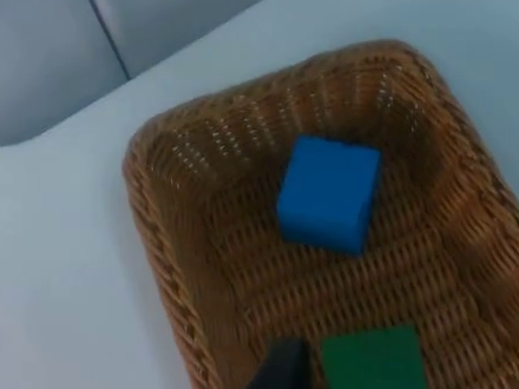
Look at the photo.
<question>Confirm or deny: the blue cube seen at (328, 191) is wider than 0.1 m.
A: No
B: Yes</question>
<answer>A: No</answer>
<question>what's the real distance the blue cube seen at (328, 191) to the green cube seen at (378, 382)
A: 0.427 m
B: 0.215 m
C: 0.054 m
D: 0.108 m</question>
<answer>D: 0.108 m</answer>
